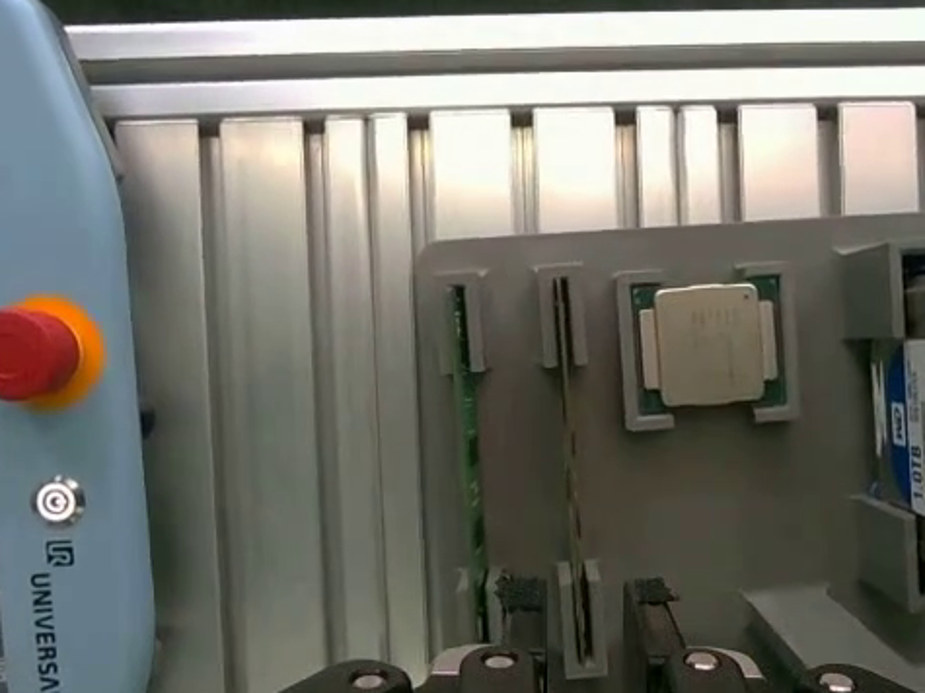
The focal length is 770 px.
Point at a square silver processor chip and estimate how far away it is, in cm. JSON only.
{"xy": [707, 324], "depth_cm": 27.7}
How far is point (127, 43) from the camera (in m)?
0.287
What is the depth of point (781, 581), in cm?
29.5
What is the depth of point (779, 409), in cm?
28.2
